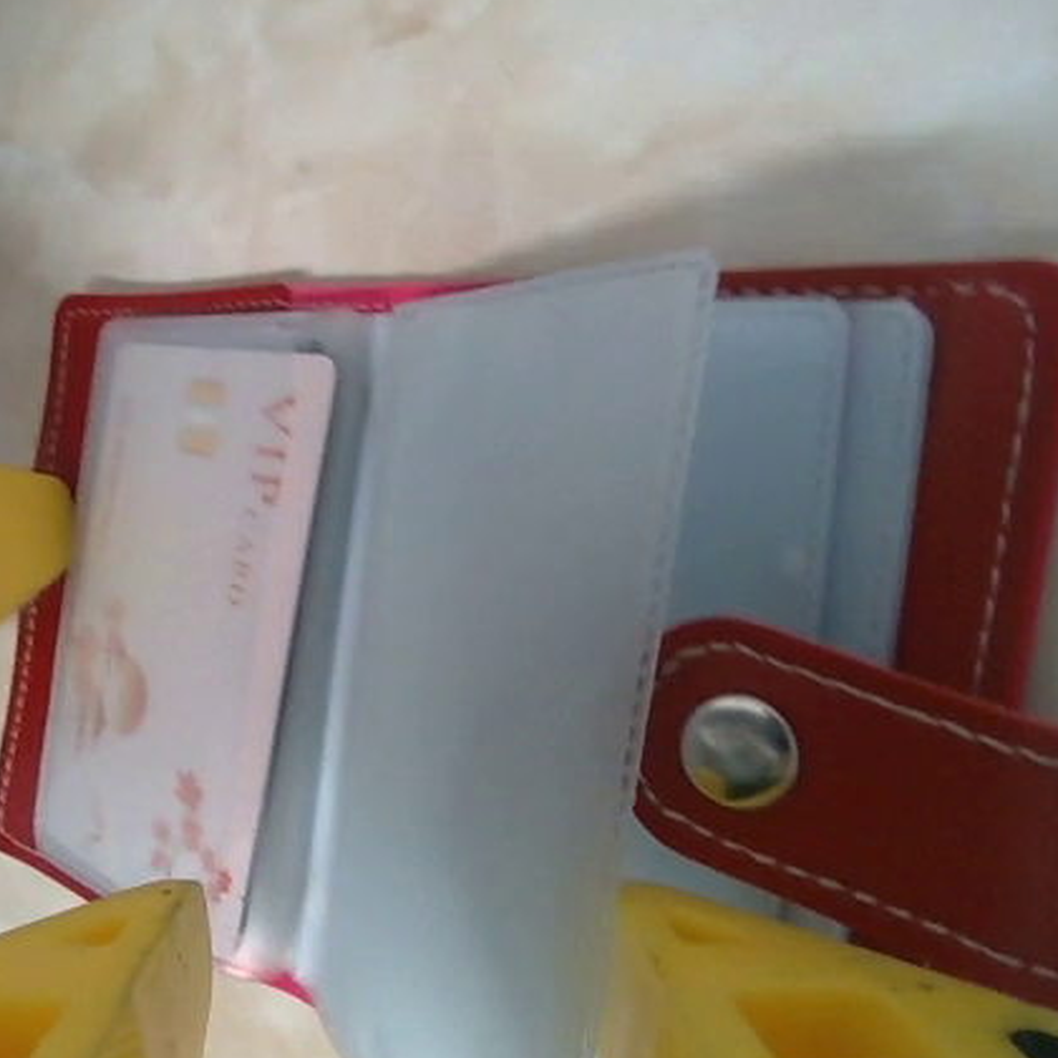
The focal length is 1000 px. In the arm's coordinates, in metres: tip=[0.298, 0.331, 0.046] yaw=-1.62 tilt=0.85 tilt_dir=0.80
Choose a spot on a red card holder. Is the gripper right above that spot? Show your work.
Red card holder: pixel (978, 835)
Spot straight below the gripper: (471, 902)
Offset right in the picture ≈ 0.046 m
Offset up in the picture ≈ 0.012 m
Picture right, in the arm's axes = (cos(yaw), sin(yaw)) = (cos(-1.62), sin(-1.62)) = (-0.049, -0.999)
Picture up, in the arm's axes = (-sin(yaw), cos(yaw)) = (0.999, -0.049)
Move = offset right × picture right + offset up × picture up = 0.046 × (-0.049, -0.999) + 0.012 × (0.999, -0.049) = (0.010, -0.047) m
Goal = tip + move = (0.298, 0.331) + (0.010, -0.047) = (0.308, 0.284) m
Distance to move = √(0.010² + (-0.047)²) = 0.048 m
Lined up (within 0.02 m)? 0.048 ≥ 0.02, so no
